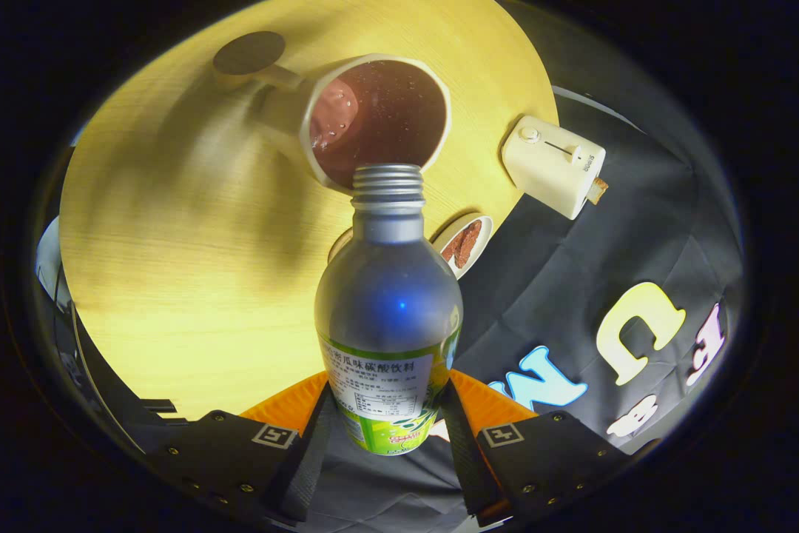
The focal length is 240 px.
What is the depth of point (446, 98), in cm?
9.8
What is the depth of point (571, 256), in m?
0.546
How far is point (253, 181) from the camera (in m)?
0.171
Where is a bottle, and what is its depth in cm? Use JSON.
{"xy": [388, 302], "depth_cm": 8.0}
